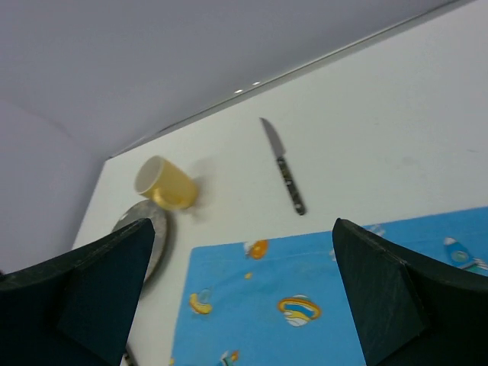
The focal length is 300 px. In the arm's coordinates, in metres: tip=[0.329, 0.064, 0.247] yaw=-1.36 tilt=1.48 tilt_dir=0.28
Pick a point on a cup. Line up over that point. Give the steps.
Cup: pixel (160, 182)
Where the gripper would land: (383, 309)
Offset right in the picture ≈ -0.292 m
Offset up in the picture ≈ 0.228 m
Picture right, in the arm's axes = (cos(yaw), sin(yaw)) = (cos(-1.36), sin(-1.36)) = (0.209, -0.978)
Picture up, in the arm's axes = (-sin(yaw), cos(yaw)) = (0.978, 0.209)
Move = offset right × picture right + offset up × picture up = -0.292 × (0.209, -0.978) + 0.228 × (0.978, 0.209) = (0.162, 0.333) m
Target = tip + move = (0.329, 0.064) + (0.162, 0.333) = (0.491, 0.397) m
Distance to move = √(0.162² + 0.333²) = 0.370 m
Lined up before moving (within 0.02 m)? 0.370 ≥ 0.02, so no
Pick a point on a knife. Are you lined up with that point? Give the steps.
Knife: pixel (277, 146)
Where the gripper would land: (383, 309)
Offset right in the picture ≈ -0.107 m
Offset up in the picture ≈ 0.276 m
Picture right, in the arm's axes = (cos(yaw), sin(yaw)) = (cos(-1.36), sin(-1.36)) = (0.209, -0.978)
Picture up, in the arm's axes = (-sin(yaw), cos(yaw)) = (0.978, 0.209)
Move = offset right × picture right + offset up × picture up = -0.107 × (0.209, -0.978) + 0.276 × (0.978, 0.209) = (0.248, 0.162) m
Target = tip + move = (0.329, 0.064) + (0.248, 0.162) = (0.577, 0.226) m
Distance to move = √(0.248² + 0.162²) = 0.296 m
Lined up (within 0.02 m)? 0.296 ≥ 0.02, so no
